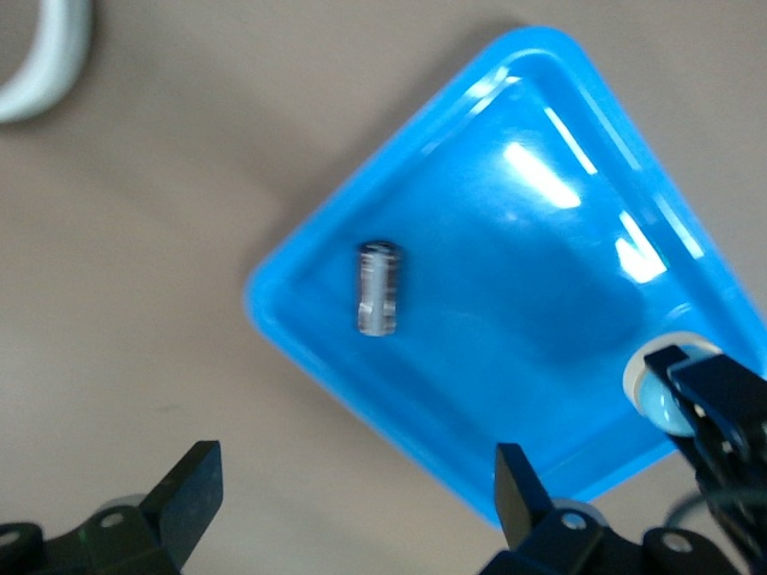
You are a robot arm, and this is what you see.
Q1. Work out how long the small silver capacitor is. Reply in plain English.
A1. Estimated 2.6 in.

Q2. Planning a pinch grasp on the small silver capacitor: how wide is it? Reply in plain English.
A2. That'd be about 1.1 in.

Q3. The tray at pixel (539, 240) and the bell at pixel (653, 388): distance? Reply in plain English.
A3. I'd say 4.6 in.

